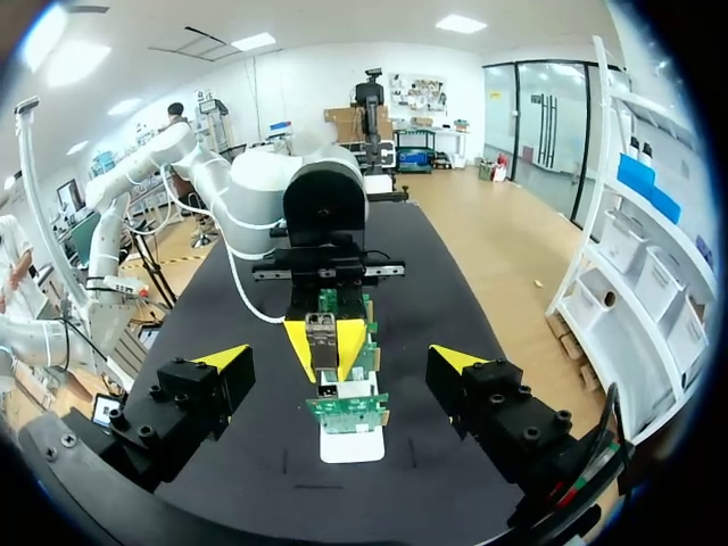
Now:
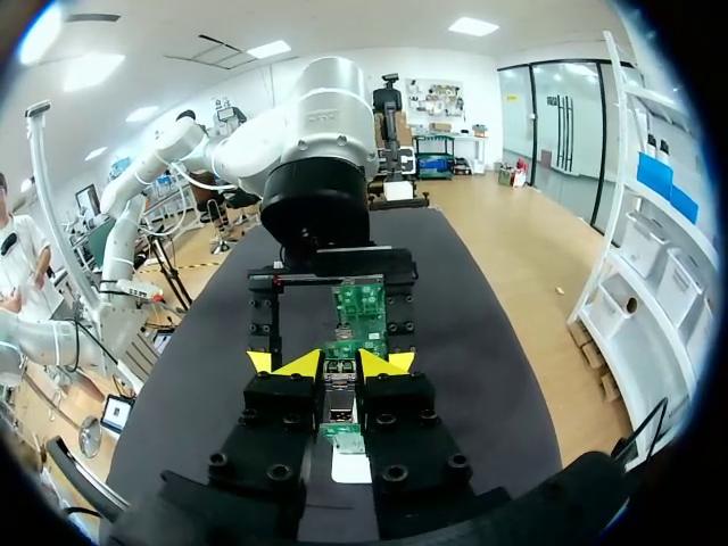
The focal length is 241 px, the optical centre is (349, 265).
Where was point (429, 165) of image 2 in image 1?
[409, 159]
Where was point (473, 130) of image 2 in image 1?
[455, 125]
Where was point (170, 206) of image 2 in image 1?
[150, 200]
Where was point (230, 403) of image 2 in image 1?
hidden
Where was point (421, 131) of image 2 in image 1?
[402, 125]
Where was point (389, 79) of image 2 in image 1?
[372, 73]
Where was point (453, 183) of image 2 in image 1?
[432, 177]
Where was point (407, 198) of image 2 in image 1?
[386, 191]
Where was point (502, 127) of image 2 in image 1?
[484, 123]
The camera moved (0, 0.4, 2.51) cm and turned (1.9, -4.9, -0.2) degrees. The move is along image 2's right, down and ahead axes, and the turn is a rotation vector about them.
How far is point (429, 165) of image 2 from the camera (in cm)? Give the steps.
Match in image 1: (409, 159)
Lens distortion: too large to triangulate
Estimated depth: about 343.6 cm
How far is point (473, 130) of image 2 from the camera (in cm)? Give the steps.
Match in image 1: (455, 125)
Lens distortion: too large to triangulate
Estimated depth: about 331.4 cm
